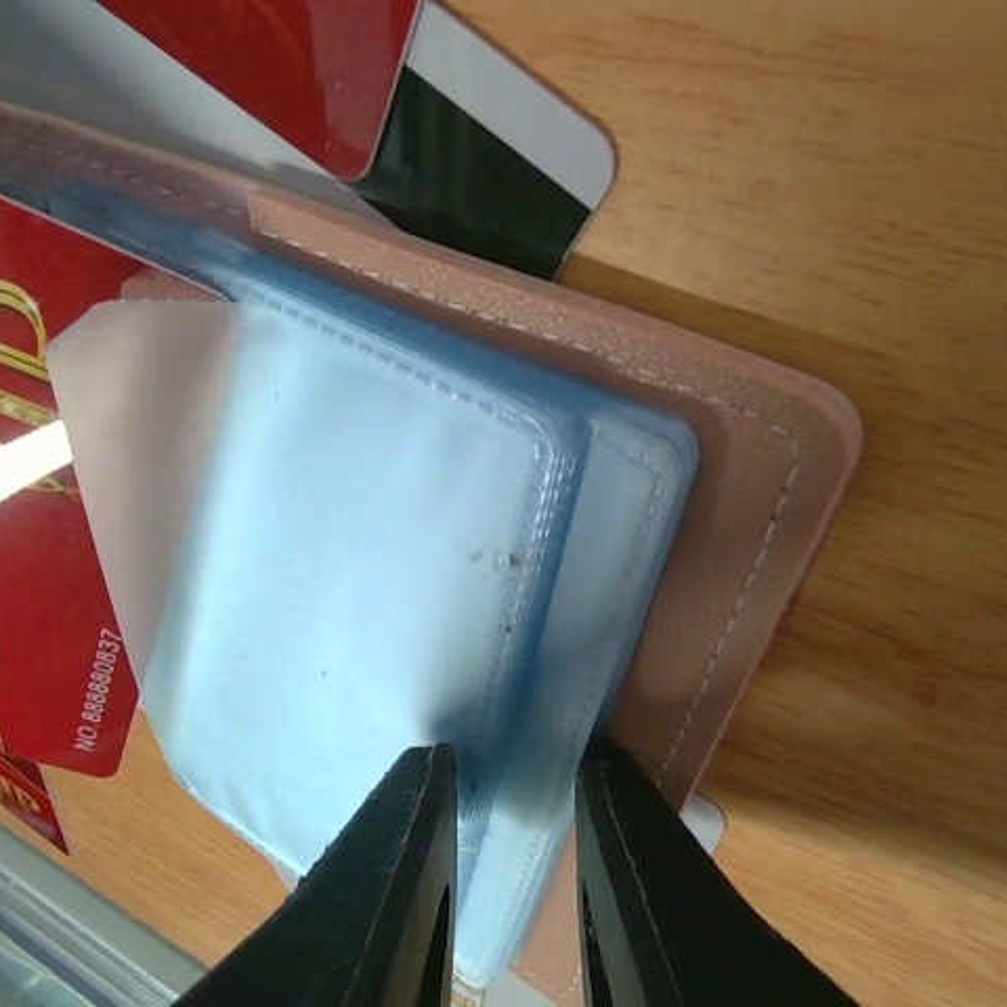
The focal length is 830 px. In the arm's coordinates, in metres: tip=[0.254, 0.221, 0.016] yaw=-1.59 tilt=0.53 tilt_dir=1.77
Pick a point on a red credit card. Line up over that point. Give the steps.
Red credit card: pixel (313, 68)
Going straight down, the gripper lands at: (515, 790)
Error right in the picture ≈ -0.023 m
Error up in the picture ≈ 0.073 m
Picture right, in the arm's axes = (cos(yaw), sin(yaw)) = (cos(-1.59), sin(-1.59)) = (-0.019, -1.000)
Picture up, in the arm's axes = (-sin(yaw), cos(yaw)) = (1.000, -0.019)
Move = error right · picture right + error up · picture up = -0.023 · (-0.019, -1.000) + 0.073 · (1.000, -0.019) = (0.073, 0.022) m
New position = tip + move = (0.254, 0.221) + (0.073, 0.022) = (0.327, 0.243) m
Distance to move = √(0.073² + 0.022²) = 0.076 m
Lined up already (within 0.02 m)? 0.076 ≥ 0.02, so no
